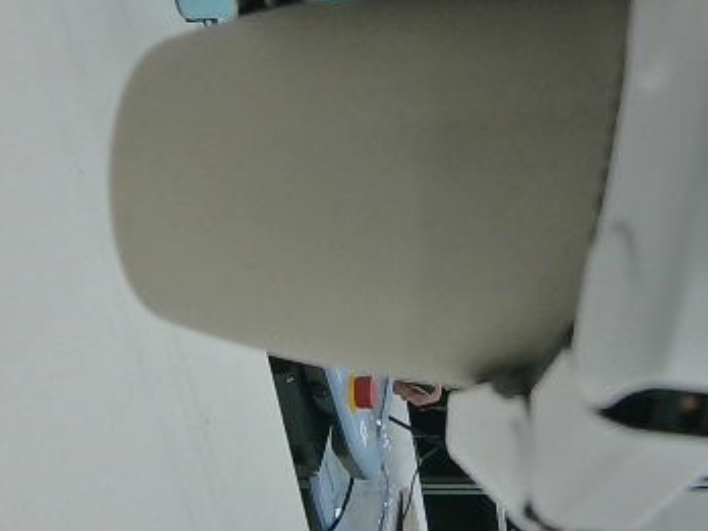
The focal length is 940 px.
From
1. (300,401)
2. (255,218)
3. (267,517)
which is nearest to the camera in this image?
(255,218)

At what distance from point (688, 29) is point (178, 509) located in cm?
48.7

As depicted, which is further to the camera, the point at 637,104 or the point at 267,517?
the point at 267,517

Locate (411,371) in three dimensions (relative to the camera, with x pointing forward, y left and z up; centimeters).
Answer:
(12.3, -0.8, -1.4)

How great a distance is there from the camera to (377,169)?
114mm

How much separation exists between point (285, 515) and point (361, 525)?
41.6cm

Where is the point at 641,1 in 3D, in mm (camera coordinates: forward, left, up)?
(79, -25, 23)

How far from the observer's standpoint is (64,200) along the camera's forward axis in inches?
16.48

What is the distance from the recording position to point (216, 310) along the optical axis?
0.446ft

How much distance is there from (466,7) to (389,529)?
1.241m

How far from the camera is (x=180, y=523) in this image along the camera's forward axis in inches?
20.51

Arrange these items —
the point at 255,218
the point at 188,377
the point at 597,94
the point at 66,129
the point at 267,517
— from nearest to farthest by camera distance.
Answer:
1. the point at 597,94
2. the point at 255,218
3. the point at 66,129
4. the point at 188,377
5. the point at 267,517

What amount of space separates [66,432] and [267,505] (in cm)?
26.4

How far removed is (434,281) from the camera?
4.42 inches

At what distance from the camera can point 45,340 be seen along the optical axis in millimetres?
402

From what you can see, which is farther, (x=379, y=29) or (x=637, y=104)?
(x=379, y=29)

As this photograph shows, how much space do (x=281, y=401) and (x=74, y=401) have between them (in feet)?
1.237

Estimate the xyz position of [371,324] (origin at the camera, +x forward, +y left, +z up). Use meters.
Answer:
(0.119, -0.002, -0.007)

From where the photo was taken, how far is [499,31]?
0.111 m

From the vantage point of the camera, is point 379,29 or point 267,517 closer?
point 379,29

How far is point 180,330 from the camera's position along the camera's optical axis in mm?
526

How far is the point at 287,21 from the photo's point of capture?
0.129m

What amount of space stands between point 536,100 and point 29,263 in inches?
12.80
